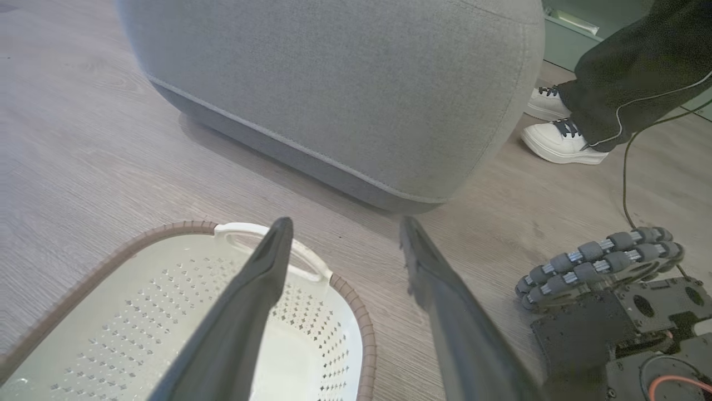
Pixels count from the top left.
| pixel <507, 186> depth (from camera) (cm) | 61.3 |
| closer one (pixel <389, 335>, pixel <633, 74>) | pixel <389, 335> |
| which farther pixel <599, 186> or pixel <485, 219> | pixel <599, 186> |
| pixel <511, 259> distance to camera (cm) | 48.2 |
